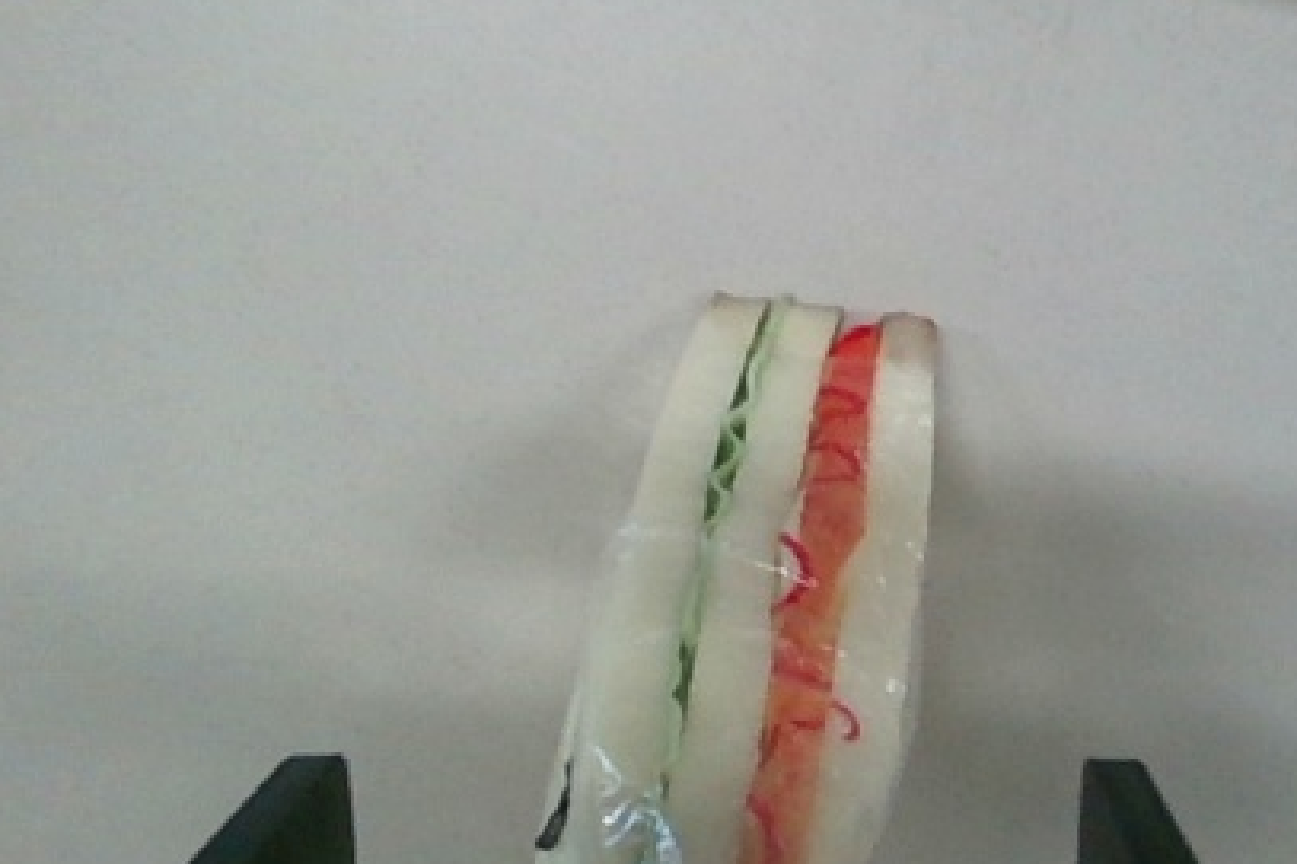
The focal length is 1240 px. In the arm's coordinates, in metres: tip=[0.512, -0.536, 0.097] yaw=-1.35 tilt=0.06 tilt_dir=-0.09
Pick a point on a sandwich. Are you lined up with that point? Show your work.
Sandwich: at (737, 715)
Where the gripper would land: (734, 707)
Error right in the image ≈ 0.001 m
Error up in the image ≈ -0.001 m
Image right, in the arm's axes = (cos(yaw), sin(yaw)) = (cos(-1.35), sin(-1.35)) = (0.219, -0.976)
Image up, in the arm's axes = (-sin(yaw), cos(yaw)) = (0.976, 0.219)
Move = error right × image right + error up × image up = 0.001 × (0.219, -0.976) + (-0.001) × (0.976, 0.219) = (-0.001, -0.001) m
Goal = tip + move = (0.512, -0.536) + (-0.001, -0.001) = (0.511, -0.537) m
Length of the move = √((-0.001)² + (-0.001)²) = 0.001 m
Lined up (within 0.02 m)? 0.001 < 0.02, so yes
